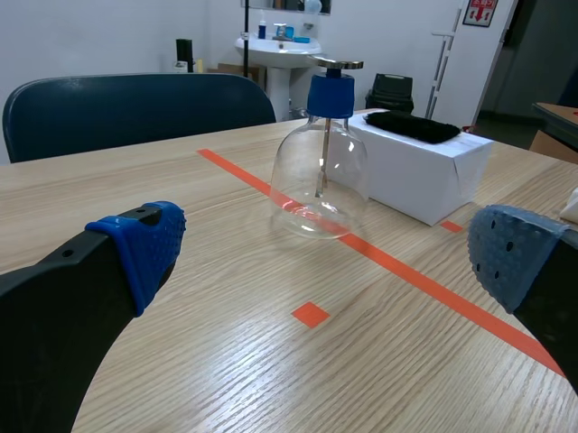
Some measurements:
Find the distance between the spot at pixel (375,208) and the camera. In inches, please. 15.7 in.
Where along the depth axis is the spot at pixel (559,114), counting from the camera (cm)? 91.7 cm.
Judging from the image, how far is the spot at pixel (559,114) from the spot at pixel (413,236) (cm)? 86.0 cm.
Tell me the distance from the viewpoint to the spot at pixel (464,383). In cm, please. 21.1 cm.
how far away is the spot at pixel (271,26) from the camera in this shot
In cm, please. 220.6 cm.
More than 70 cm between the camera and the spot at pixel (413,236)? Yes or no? No.
